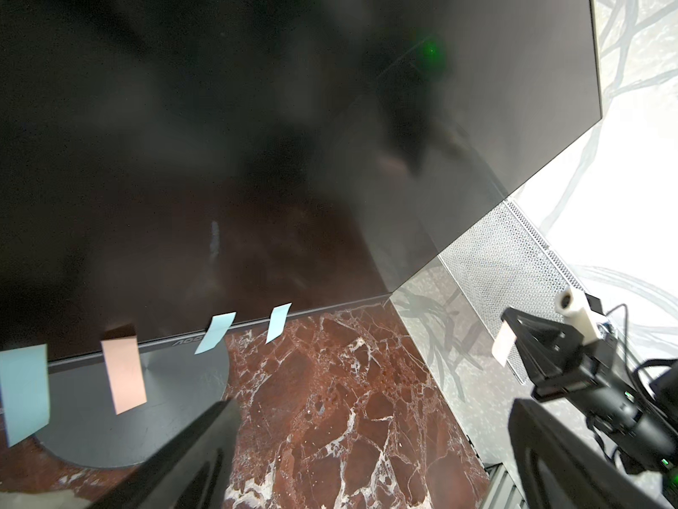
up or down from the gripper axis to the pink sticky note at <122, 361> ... down
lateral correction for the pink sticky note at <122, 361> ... left
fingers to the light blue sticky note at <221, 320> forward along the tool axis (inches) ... 5.7
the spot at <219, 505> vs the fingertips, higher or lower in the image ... lower
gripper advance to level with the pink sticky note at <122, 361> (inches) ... 3.9
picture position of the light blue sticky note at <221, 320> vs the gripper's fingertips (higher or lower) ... higher
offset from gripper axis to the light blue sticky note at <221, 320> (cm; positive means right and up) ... [-14.0, -8.2]
